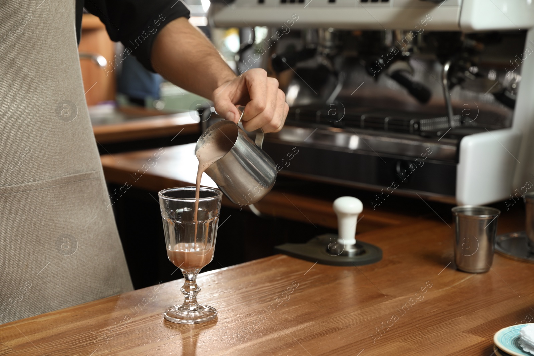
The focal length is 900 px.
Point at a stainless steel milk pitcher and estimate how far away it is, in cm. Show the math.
Location: (240, 163)
Edge pixels: (217, 122), (259, 199)
Apparent size = √((259 - 217)² + (199 - 122)²) = 88 px
True size ≈ 11.0 cm
Distance from the camera = focal length · true size / apparent size = 900 · 11.0 / 88 = 112.5 cm
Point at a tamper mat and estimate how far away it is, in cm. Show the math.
Location: (327, 257)
Edge pixels: (274, 248), (381, 256)
Apparent size = √((381 - 274)² + (256 - 248)²) = 107 px
True size ≈ 15.4 cm
Distance from the camera = focal length · true size / apparent size = 900 · 15.4 / 107 = 129.5 cm
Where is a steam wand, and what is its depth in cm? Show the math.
Location: (446, 91)
Edge pixels: (445, 62), (451, 128)
Apparent size = √((451 - 445)² + (128 - 62)²) = 66 px
True size ≈ 11.2 cm
Distance from the camera = focal length · true size / apparent size = 900 · 11.2 / 66 = 152.7 cm
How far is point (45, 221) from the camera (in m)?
1.216
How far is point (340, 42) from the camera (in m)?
1.761
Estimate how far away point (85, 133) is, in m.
1.260
